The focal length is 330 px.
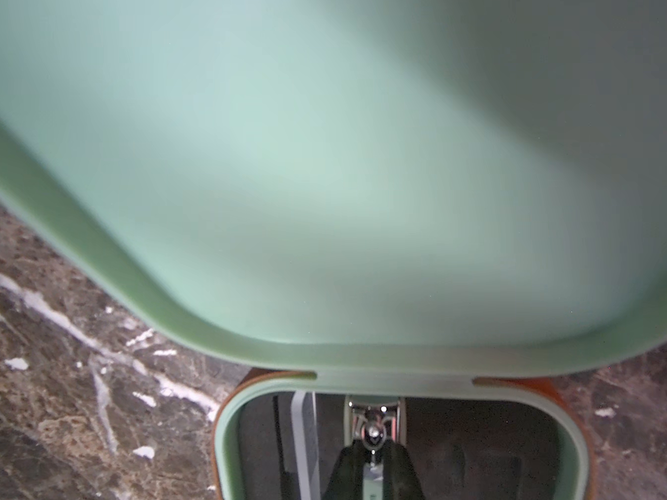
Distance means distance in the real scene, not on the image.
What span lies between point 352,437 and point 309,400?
1.7cm

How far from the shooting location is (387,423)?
0.092 m

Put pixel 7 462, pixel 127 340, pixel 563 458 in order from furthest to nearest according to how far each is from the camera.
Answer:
pixel 7 462 → pixel 127 340 → pixel 563 458

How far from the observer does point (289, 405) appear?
96mm

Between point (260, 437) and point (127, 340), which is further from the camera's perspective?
point (127, 340)

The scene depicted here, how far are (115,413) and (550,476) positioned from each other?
150mm

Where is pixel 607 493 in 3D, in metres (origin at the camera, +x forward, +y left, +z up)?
(0.099, -0.093, -0.077)

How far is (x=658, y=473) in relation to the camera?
0.310ft

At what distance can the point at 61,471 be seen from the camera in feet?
0.469

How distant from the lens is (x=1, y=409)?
0.462 feet

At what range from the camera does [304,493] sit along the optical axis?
10.4cm

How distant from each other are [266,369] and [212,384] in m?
0.037

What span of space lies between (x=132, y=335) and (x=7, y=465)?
90mm

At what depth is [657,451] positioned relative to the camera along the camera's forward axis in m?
0.093

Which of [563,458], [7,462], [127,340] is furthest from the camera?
[7,462]

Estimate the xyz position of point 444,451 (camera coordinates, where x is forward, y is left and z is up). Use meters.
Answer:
(0.092, -0.033, -0.055)

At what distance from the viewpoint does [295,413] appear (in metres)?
0.096

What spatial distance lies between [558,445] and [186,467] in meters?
0.130

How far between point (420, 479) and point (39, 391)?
0.143 m

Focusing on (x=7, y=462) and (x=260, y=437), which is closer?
(x=260, y=437)

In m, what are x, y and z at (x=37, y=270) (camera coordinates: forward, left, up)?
(0.123, 0.098, -0.007)

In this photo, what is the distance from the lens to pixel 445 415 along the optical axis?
0.089m
